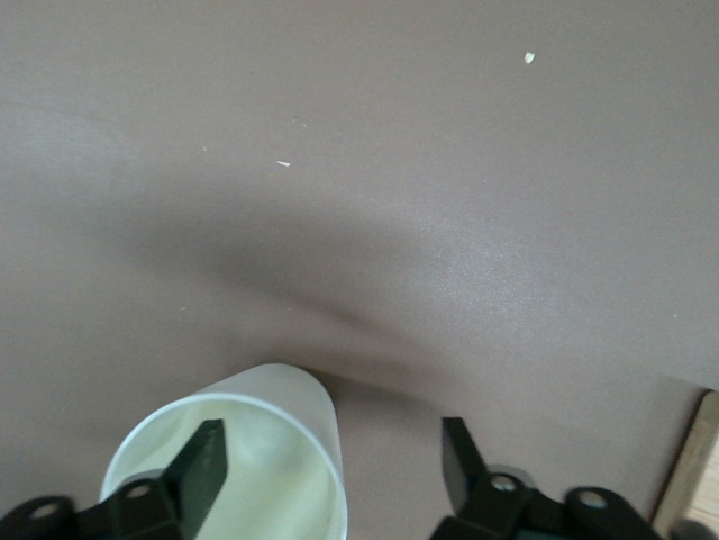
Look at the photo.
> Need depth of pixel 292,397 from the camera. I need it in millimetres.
That's 160 millimetres.
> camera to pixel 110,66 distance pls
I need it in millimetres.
It's roughly 209 millimetres from the lens.
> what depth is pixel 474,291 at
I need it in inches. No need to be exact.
I'd estimate 8 inches.
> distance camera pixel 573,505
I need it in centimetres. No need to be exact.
Somewhere near 10 centimetres.
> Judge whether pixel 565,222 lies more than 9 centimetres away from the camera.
Yes
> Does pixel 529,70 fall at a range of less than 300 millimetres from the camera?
Yes
